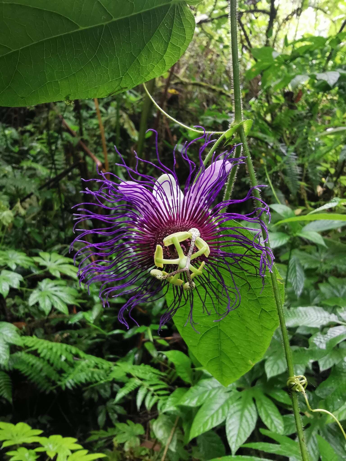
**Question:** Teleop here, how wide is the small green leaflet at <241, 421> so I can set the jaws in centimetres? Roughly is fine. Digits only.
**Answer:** 4

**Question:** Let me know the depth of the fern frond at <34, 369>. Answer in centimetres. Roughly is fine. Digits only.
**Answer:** 75

